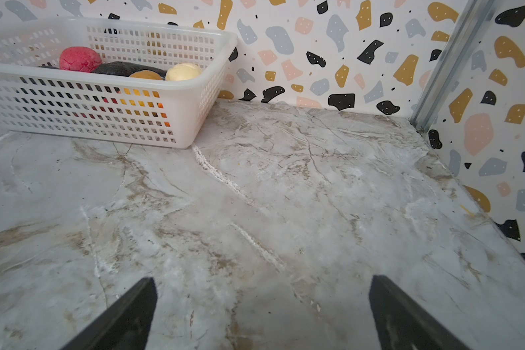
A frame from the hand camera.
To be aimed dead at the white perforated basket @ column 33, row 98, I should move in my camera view up.
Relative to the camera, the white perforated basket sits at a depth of 27 cm.
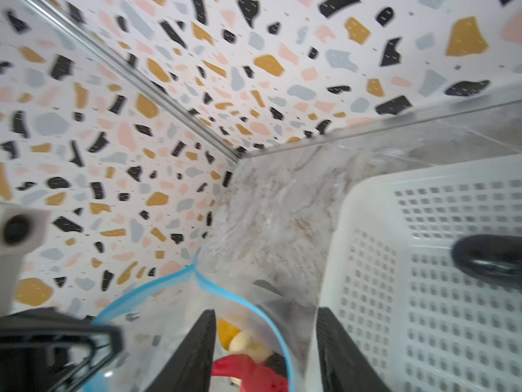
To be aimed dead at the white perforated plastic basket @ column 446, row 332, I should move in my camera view down.
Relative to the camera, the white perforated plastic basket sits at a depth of 23 cm.
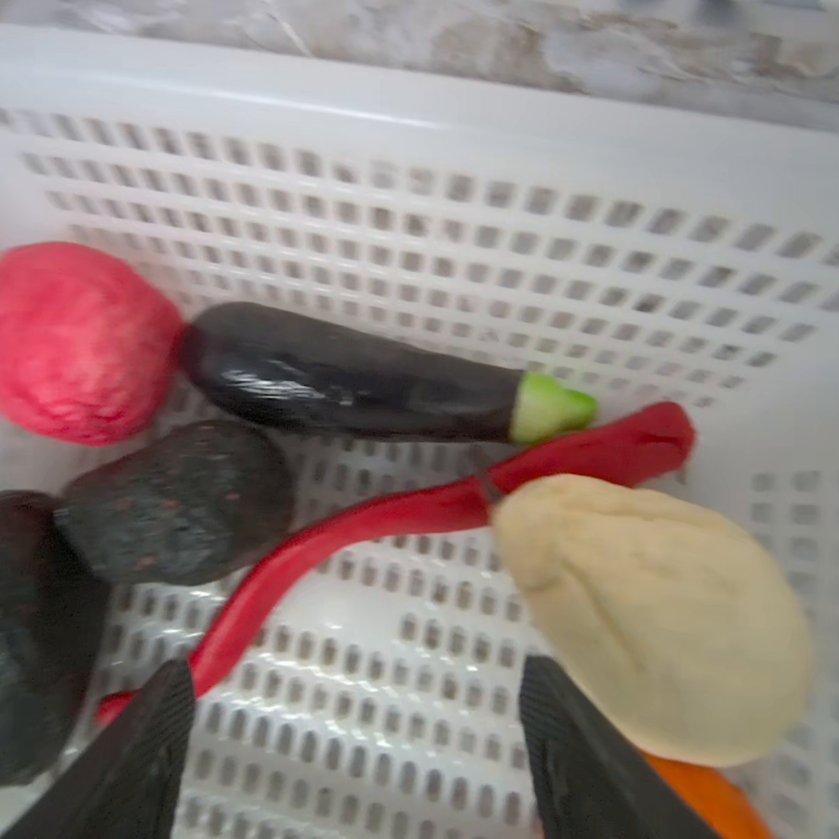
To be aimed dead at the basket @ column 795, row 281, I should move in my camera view up.
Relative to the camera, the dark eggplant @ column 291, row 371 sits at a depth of 17 cm.
